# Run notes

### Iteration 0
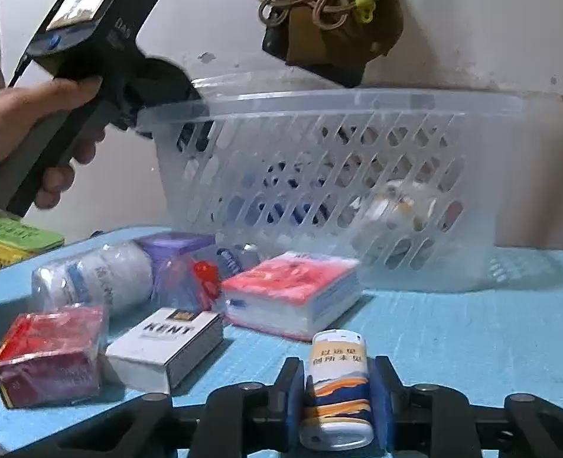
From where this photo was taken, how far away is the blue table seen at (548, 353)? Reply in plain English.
It's roughly 18.1 centimeters from the lens.
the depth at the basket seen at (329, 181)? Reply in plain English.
Looks like 27.5 centimeters.
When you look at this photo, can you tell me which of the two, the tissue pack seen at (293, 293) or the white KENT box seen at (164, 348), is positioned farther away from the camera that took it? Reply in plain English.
That would be the tissue pack.
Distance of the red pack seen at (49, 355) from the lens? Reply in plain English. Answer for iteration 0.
Estimated at 15.2 centimeters.

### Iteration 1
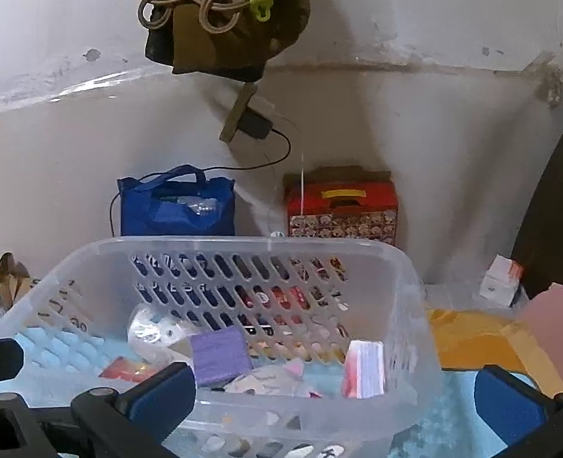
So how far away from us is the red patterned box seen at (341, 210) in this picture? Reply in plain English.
Roughly 99.3 centimeters from the viewpoint.
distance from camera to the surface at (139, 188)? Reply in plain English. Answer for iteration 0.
It's 110.6 centimeters away.
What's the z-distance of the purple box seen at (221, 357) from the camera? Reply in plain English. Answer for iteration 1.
Close to 31.9 centimeters.
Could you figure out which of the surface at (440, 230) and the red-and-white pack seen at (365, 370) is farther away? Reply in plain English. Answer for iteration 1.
The farther one is the surface at (440, 230).
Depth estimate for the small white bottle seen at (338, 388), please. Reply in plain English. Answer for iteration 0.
It's roughly 11.9 centimeters from the lens.
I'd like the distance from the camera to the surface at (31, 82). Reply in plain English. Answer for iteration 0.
It's roughly 106.5 centimeters from the lens.
